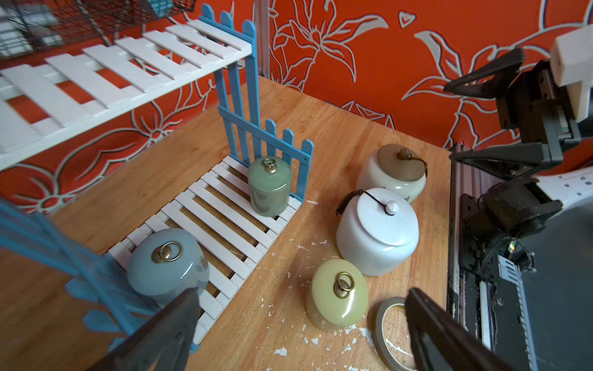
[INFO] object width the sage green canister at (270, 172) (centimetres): 7
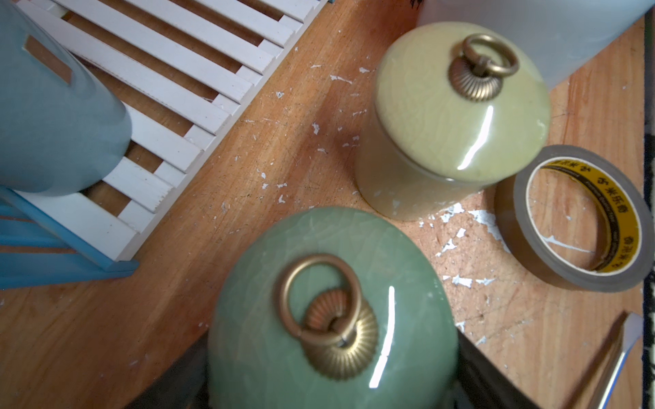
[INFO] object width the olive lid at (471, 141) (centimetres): 8
